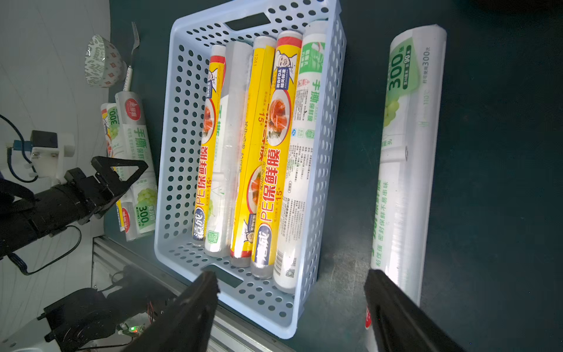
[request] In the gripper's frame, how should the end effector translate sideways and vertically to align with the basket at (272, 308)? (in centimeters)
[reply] left by 1.9 cm; down by 14.5 cm
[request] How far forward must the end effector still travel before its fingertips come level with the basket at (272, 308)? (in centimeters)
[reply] 7.7 cm
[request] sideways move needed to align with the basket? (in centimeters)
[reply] left by 1.9 cm
